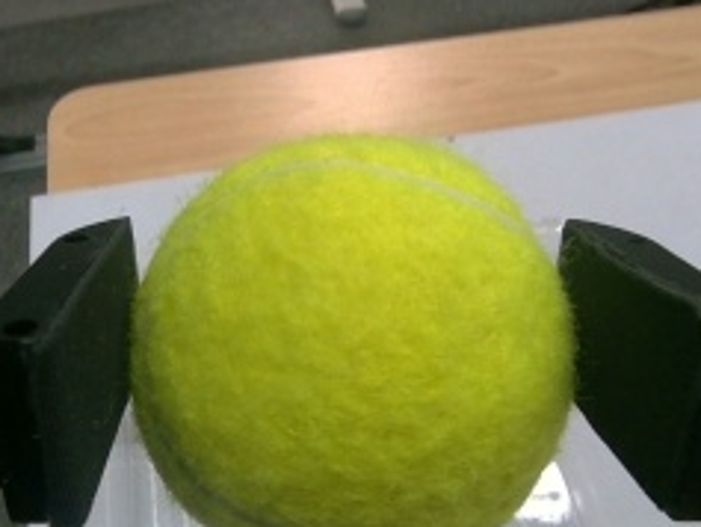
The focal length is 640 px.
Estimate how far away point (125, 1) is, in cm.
148.7
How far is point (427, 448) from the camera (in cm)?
8.5
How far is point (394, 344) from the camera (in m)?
0.084
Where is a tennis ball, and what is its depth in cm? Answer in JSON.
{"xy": [353, 336], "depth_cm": 8.4}
